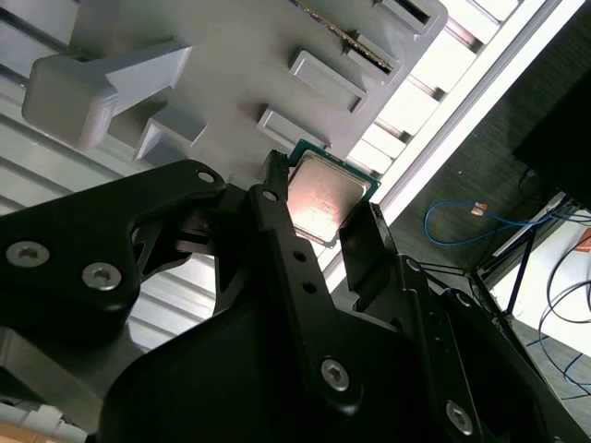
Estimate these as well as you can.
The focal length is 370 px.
Is the distance from the camera to the point at (104,209) smaller than the distance from the camera to the point at (560,64)?
Answer:
yes
Work out how far the point at (290,21) is from the camera's viewpoint. (Unit: inches) No need to be exact. Spell it out.
Answer:
ten inches
How far from the camera would you say the point at (309,97) is in inches? No need to be exact. Spell it out.
Answer:
eleven inches
